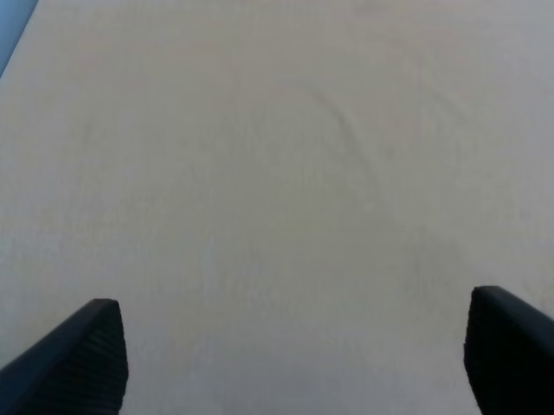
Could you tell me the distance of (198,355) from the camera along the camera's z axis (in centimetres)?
35.8

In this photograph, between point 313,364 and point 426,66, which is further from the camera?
point 426,66

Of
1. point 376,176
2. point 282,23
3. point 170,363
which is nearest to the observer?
point 170,363

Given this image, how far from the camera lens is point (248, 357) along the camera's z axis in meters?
0.359

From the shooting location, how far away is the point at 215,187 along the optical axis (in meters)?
0.432

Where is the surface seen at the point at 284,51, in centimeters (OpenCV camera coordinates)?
(0.5, -15.6, 52.3)

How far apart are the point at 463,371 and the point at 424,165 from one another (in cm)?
17.4

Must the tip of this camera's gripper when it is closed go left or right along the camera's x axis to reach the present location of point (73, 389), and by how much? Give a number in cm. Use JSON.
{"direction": "left", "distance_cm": 4.1}

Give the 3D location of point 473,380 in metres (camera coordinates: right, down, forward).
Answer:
(0.042, 0.038, 0.117)

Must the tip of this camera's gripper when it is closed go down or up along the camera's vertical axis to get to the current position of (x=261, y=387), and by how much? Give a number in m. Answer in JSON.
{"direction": "down", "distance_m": 0.090}

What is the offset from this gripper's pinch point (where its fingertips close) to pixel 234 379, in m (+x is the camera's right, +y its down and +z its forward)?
(-0.034, 0.085, 0.230)

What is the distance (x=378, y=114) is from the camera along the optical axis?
483 mm

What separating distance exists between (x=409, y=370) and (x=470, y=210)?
0.146m

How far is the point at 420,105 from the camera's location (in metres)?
0.492

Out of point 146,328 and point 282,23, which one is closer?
point 146,328

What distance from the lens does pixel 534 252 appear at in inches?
16.22

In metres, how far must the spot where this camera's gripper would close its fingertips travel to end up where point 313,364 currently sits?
0.251

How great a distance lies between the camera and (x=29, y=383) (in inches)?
3.34

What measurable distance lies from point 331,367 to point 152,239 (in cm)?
16.3

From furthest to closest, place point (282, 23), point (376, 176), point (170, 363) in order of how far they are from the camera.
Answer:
point (282, 23) → point (376, 176) → point (170, 363)

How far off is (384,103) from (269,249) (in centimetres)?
18.8

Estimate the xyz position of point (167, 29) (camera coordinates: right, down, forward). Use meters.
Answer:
(-0.112, -0.179, 0.532)

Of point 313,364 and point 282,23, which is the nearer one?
point 313,364

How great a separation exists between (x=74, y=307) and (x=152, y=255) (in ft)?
0.210

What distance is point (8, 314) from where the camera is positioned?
36.7 centimetres

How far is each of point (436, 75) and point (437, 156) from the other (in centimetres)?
10.0

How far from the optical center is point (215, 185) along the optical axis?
1.421ft
